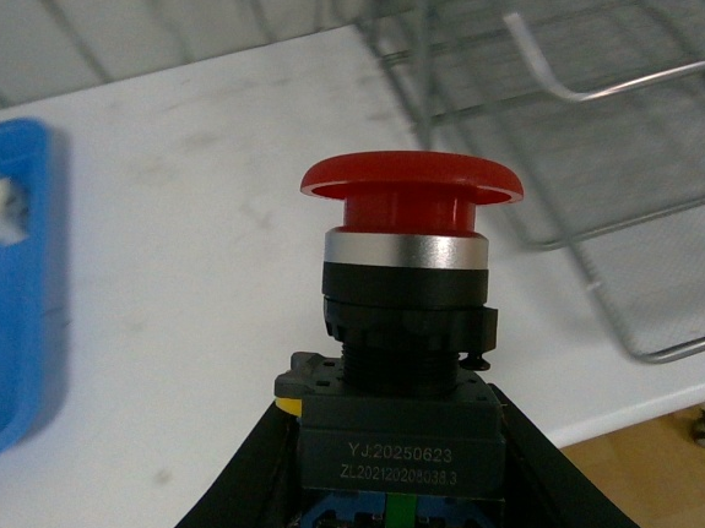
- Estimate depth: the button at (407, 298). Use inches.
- 3.0 in.
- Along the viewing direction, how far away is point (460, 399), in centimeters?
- 7.6 cm.
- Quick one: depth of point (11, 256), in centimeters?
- 41.2 cm.
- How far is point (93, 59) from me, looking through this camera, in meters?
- 0.498 m.
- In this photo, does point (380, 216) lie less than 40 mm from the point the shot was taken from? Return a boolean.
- False
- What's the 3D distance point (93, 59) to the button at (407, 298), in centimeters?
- 54.7 cm.
